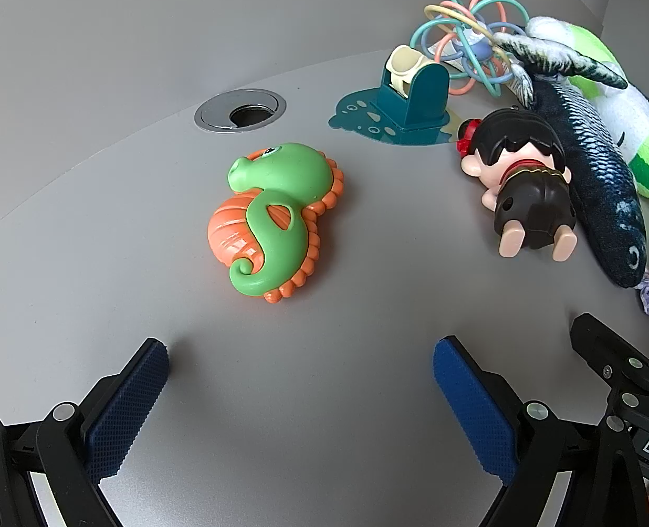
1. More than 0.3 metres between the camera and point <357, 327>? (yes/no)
No
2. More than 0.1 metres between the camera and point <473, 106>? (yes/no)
Yes
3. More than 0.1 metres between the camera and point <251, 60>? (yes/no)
Yes
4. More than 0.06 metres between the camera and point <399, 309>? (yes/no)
Yes
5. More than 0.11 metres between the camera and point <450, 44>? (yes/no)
Yes
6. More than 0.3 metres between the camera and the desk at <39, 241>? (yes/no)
No
